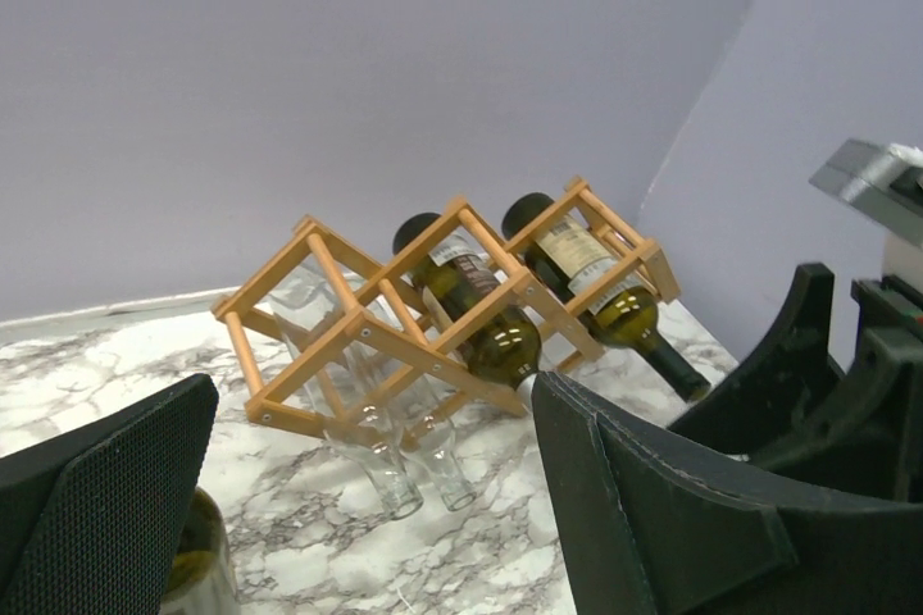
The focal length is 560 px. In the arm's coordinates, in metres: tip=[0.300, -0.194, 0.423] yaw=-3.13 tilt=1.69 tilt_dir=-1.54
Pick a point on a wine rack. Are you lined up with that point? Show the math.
Wine rack: pixel (355, 326)
Spot straight below the gripper: below the picture
Gap right in the picture ≈ 0.002 m
Gap up in the picture ≈ 0.194 m
Picture right, in the arm's axes = (cos(yaw), sin(yaw)) = (cos(-3.13), sin(-3.13)) = (-1.000, -0.012)
Picture up, in the arm's axes = (-sin(yaw), cos(yaw)) = (0.012, -1.000)
Move = gap right × picture right + gap up × picture up = 0.002 × (-1.000, -0.012) + 0.194 × (0.012, -1.000) = (0.000, -0.194) m
New position = tip + move = (0.300, -0.194) + (0.000, -0.194) = (0.300, -0.388) m
Distance to move = √(0.000² + (-0.194)²) = 0.194 m
Lined up (within 0.02 m)? 0.194 ≥ 0.02, so no
